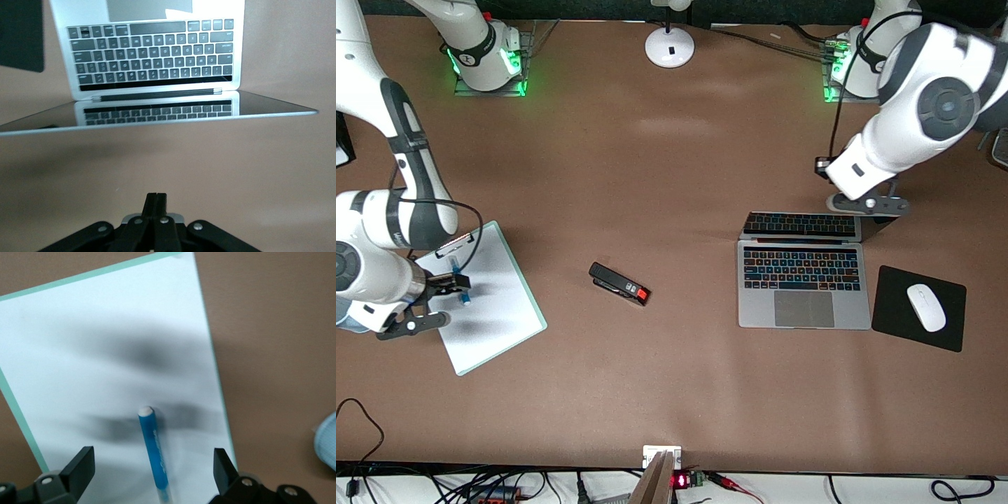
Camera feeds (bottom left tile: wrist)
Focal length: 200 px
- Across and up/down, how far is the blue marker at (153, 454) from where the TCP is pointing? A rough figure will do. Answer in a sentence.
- The alignment correction needed for the blue marker at (153, 454) in the tool frame is 6 millimetres left and 29 millimetres down.
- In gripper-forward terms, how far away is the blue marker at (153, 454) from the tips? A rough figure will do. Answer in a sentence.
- The forward distance from the fingertips along the tool axis to the blue marker at (153, 454) is 54 millimetres.
